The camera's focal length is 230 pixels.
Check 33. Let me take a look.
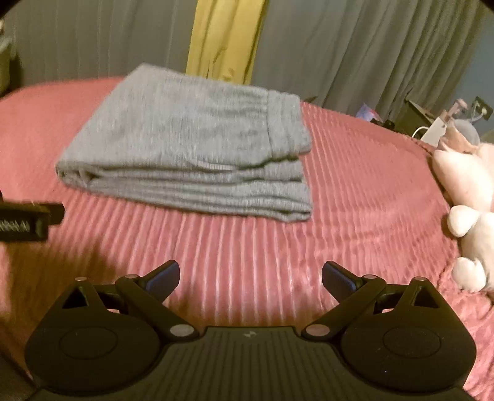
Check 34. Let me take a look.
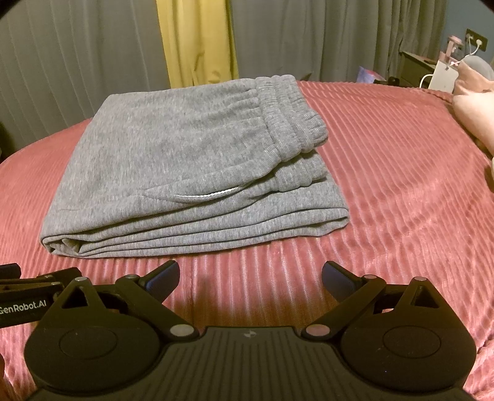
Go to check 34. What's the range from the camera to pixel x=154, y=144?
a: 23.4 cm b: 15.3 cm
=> a
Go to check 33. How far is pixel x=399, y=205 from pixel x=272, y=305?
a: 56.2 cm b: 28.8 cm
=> b
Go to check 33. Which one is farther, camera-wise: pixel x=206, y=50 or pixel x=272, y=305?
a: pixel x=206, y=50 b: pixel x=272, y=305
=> a
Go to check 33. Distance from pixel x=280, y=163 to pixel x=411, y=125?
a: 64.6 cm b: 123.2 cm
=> b
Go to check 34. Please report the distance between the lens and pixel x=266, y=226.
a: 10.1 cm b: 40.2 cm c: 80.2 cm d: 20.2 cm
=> d
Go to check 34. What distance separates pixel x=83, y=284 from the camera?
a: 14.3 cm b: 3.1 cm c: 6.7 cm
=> c
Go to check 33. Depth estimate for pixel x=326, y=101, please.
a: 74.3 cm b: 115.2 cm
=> b
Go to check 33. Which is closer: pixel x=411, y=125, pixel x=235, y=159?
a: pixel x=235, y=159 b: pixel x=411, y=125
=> a
